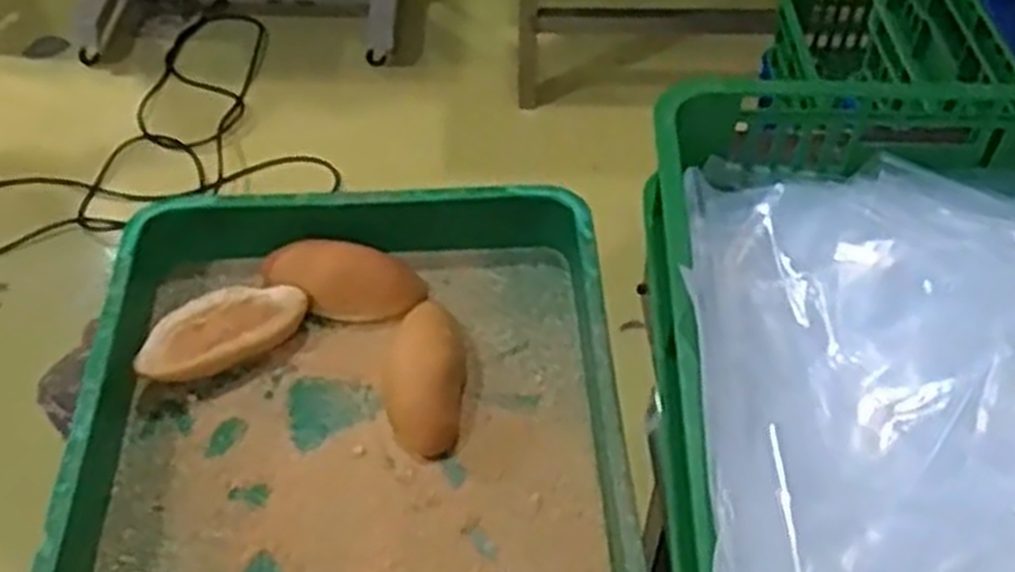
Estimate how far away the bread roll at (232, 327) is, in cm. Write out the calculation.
Edges: (134, 370), (306, 294)
True span: about 16.5 cm
Apparent span = sqrt((306 - 134)^2 + (370 - 294)^2) = 188 px
Focal length: about 980 px
Depth = focal length * true span / apparent span = 980 * 16.5 / 188 = 86.0 cm
